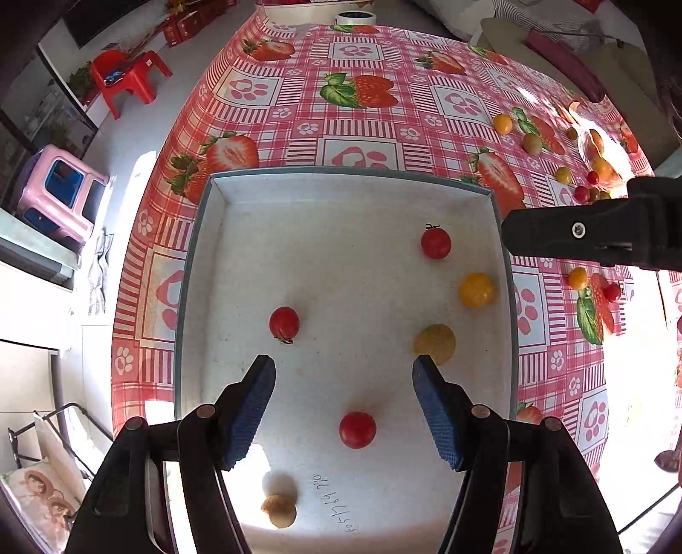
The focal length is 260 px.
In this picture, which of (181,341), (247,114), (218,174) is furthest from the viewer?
(247,114)

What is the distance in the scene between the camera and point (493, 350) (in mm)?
159

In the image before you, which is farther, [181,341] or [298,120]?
[298,120]

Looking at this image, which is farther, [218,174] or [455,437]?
[218,174]

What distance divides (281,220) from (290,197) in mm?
19

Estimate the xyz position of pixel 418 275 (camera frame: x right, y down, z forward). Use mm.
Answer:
(51, -10, 176)

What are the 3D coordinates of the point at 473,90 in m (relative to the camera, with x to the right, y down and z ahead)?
(0.172, -0.265, 0.242)

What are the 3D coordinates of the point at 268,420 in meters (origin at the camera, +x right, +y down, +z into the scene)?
(-0.049, 0.083, 0.150)

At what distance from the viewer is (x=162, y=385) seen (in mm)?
142

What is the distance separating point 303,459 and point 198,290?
0.425 ft

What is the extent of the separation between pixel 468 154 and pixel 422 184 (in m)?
0.10

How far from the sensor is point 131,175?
2.722 ft

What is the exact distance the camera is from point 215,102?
0.625 ft

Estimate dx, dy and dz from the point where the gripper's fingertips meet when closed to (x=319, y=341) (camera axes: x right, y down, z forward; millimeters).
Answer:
(-15, -3, 33)

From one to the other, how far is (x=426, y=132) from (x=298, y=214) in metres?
0.15

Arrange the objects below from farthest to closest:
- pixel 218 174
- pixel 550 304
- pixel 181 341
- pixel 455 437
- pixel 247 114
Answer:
pixel 247 114, pixel 550 304, pixel 218 174, pixel 181 341, pixel 455 437

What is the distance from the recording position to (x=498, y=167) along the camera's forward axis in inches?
8.20

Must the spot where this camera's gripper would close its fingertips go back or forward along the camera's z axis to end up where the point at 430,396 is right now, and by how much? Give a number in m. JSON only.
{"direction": "back", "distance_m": 0.045}

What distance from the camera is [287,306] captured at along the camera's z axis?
16.8 centimetres

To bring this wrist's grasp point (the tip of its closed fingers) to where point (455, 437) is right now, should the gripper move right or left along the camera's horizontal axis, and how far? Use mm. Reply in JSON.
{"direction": "right", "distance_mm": 33}

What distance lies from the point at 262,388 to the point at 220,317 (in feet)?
0.31

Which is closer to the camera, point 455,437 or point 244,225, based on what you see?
point 455,437

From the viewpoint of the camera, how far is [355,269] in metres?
0.18

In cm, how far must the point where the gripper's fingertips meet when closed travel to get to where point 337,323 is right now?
3.9

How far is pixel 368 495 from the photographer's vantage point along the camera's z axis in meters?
0.14

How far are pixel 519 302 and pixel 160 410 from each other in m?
0.28

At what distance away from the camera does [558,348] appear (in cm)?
16.9
